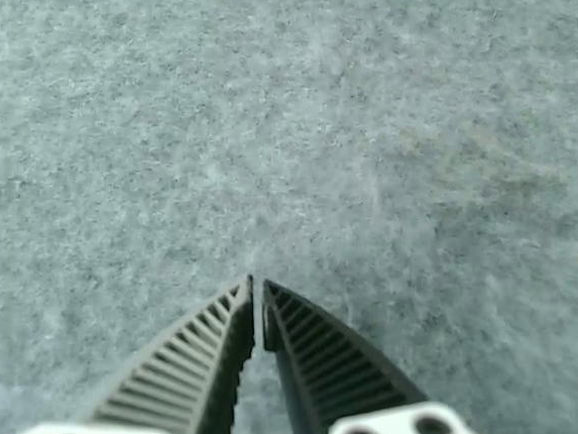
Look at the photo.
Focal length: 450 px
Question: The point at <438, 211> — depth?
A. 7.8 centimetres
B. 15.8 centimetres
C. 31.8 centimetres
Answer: B.

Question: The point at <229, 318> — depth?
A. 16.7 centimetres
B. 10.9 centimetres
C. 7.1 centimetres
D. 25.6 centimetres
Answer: B.

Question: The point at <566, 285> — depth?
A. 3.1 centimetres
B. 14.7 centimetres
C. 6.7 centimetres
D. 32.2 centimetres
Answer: B.

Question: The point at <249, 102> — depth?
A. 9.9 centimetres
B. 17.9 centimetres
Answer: B.

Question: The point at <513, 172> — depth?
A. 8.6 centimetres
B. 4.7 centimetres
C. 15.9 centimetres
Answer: C.

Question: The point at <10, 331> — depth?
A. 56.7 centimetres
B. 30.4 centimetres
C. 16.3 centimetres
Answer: C.

